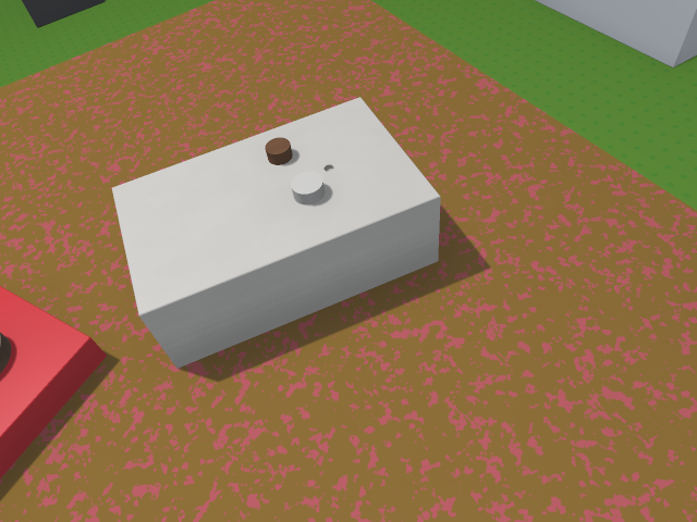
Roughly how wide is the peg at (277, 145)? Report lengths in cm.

1.6

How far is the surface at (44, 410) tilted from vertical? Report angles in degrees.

0

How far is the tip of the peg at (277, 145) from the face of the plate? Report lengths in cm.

0.9

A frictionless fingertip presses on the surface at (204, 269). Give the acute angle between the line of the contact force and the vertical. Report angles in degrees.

0

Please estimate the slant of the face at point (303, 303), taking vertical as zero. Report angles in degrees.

0

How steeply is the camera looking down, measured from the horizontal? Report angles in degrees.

51

